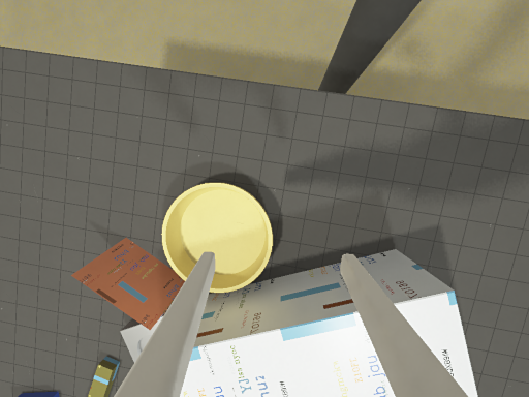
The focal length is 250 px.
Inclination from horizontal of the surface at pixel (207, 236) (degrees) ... 0 degrees
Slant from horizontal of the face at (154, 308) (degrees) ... 70 degrees
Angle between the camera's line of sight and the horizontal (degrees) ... 82 degrees
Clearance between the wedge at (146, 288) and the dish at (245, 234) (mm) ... 21 mm
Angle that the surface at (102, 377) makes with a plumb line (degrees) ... 89 degrees
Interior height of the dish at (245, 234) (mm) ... 24 mm
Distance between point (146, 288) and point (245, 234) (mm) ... 111 mm
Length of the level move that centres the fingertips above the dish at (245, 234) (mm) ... 64 mm
